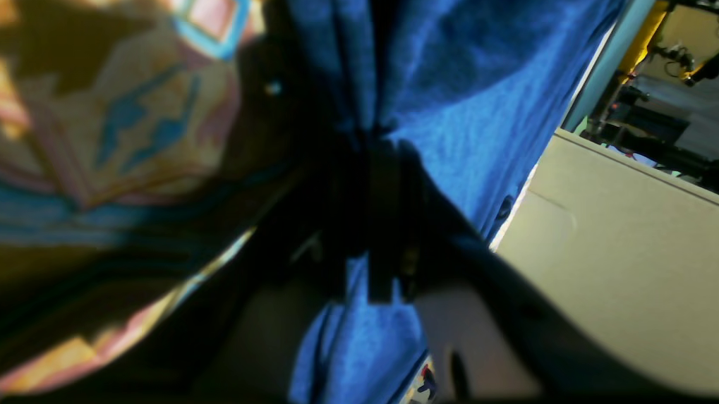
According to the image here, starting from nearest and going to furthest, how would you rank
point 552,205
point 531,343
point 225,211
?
point 531,343, point 225,211, point 552,205

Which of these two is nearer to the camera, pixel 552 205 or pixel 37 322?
pixel 37 322

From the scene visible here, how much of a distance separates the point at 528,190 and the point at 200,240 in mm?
593

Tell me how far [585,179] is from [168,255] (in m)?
0.582

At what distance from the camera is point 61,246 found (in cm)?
7.4

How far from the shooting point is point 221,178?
0.318 ft

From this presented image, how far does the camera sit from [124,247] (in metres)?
0.085

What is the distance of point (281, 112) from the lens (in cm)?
9.5

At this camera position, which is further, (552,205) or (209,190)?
(552,205)

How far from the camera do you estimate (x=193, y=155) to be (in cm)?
8.7

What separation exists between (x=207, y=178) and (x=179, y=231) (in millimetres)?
14

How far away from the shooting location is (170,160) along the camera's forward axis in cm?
8.3

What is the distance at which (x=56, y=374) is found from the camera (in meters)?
0.087

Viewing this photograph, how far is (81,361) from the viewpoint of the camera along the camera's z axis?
9.1 cm

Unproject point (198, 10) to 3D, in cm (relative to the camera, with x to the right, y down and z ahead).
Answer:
(-3.0, -3.6, 7.2)

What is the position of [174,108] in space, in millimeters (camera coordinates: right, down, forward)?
(-37, -19, 78)

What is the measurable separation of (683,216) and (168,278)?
605 mm

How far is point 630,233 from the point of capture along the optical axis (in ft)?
1.738

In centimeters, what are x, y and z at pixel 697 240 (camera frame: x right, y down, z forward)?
(44.2, 5.0, 48.0)

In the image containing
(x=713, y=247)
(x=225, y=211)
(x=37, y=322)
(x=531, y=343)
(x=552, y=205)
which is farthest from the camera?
(x=552, y=205)

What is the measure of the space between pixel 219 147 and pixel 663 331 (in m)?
0.712

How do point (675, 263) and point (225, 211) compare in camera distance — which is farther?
point (675, 263)
